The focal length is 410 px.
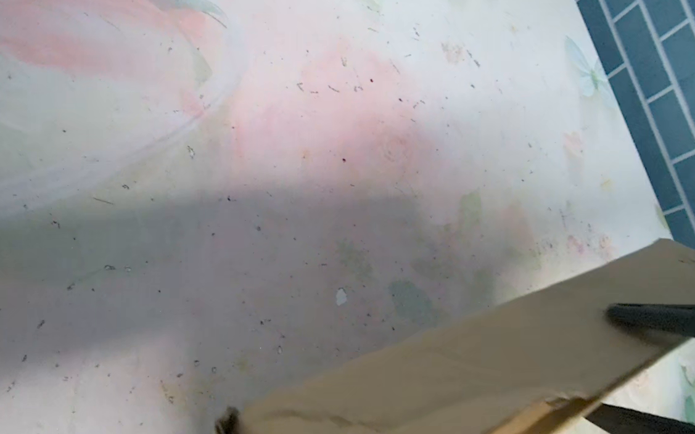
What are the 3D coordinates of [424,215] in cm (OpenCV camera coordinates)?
(6.7, 0.2, 37.2)

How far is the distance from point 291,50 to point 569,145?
365mm

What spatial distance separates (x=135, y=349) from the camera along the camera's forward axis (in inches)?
8.91

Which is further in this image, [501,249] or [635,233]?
[635,233]

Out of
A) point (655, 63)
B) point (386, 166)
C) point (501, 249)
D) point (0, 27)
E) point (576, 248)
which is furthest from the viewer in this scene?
point (655, 63)

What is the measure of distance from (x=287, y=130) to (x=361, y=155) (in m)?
0.07

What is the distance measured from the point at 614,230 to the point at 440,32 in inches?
12.26

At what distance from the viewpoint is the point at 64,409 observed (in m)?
0.20

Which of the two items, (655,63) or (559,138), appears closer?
(559,138)

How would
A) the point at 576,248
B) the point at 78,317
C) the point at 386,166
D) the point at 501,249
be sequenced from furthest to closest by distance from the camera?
the point at 576,248 > the point at 501,249 > the point at 386,166 > the point at 78,317

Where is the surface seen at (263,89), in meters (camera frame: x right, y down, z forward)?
(-0.065, -0.086, 0.335)

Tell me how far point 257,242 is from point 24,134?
0.457 ft

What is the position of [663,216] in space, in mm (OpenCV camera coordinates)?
(499, 4, 667)

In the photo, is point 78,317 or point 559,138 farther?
point 559,138

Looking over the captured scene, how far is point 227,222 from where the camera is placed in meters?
0.28

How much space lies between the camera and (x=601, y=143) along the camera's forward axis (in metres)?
0.58

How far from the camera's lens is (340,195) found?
13.17 inches

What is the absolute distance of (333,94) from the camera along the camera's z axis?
369 mm

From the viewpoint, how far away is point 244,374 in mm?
248

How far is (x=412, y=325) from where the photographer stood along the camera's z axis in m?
0.32

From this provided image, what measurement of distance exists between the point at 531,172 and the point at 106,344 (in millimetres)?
435

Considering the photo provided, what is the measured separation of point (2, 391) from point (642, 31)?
83.7 cm

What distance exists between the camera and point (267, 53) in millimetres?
350
